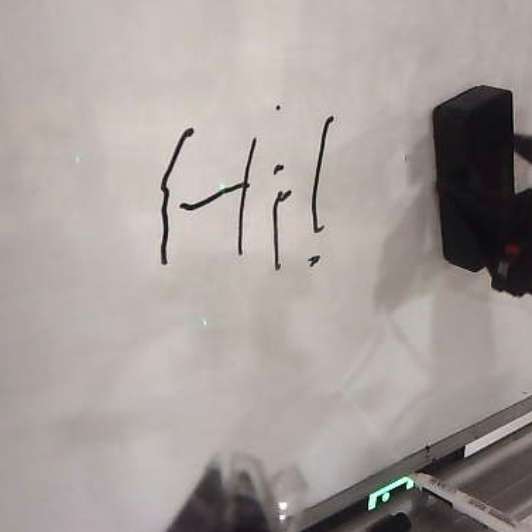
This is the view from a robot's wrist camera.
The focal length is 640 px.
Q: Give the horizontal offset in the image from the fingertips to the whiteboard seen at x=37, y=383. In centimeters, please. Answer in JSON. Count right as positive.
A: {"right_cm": -12}
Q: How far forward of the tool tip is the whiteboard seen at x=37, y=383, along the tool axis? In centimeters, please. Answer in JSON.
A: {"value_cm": 18}
